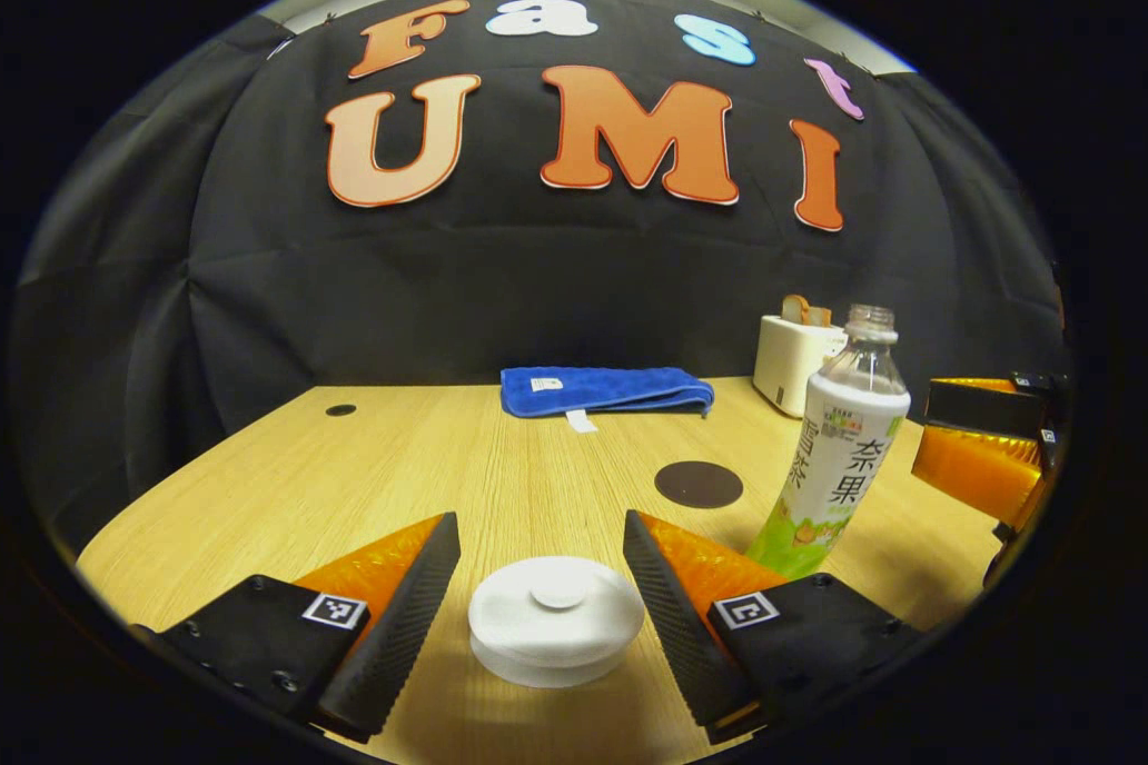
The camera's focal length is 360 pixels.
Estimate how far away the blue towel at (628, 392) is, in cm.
61.8
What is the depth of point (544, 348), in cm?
66.8
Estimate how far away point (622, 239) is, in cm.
58.3
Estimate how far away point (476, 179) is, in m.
0.546
